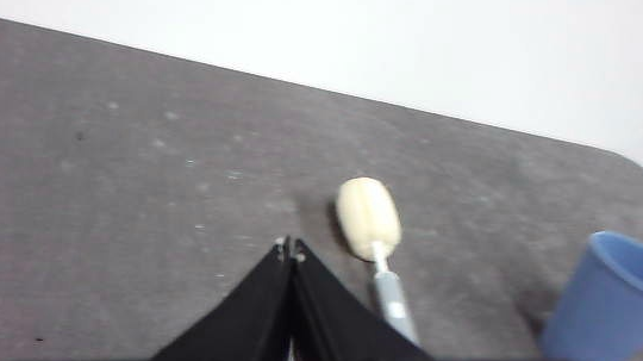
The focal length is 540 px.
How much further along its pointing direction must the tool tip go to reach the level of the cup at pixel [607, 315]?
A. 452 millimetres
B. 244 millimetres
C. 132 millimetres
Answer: B. 244 millimetres
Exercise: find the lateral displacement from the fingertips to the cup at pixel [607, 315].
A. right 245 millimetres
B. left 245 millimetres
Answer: A. right 245 millimetres
